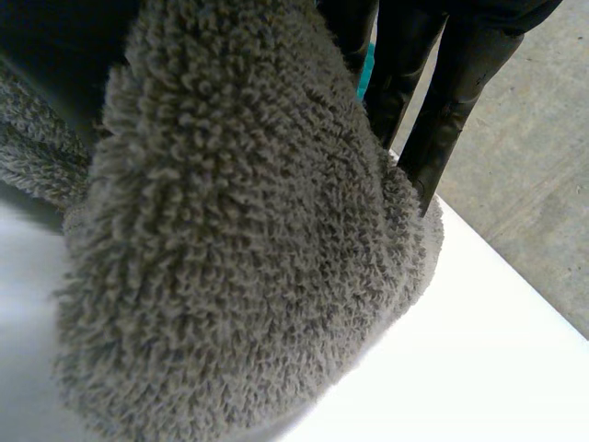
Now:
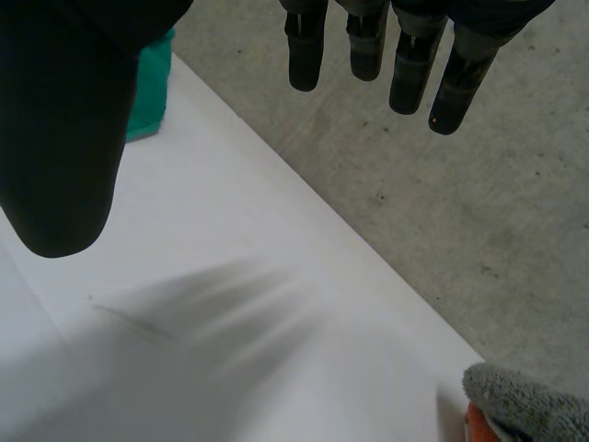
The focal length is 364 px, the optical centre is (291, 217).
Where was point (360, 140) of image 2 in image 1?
out of view
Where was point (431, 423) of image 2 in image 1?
out of view
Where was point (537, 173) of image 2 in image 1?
out of view
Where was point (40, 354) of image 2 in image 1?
out of view
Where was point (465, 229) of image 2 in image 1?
out of view
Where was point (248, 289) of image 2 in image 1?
out of view
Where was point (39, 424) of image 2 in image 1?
out of view
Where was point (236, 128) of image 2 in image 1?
[447, 212]
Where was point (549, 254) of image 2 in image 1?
out of view
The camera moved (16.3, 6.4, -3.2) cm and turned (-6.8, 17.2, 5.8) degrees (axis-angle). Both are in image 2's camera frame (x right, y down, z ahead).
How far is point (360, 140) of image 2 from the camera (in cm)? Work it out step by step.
Same point in image 1: out of view, so can't triangulate
Estimated depth: about 65.2 cm
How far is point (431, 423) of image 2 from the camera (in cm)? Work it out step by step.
Same point in image 1: out of view, so can't triangulate
Estimated depth: about 31.4 cm
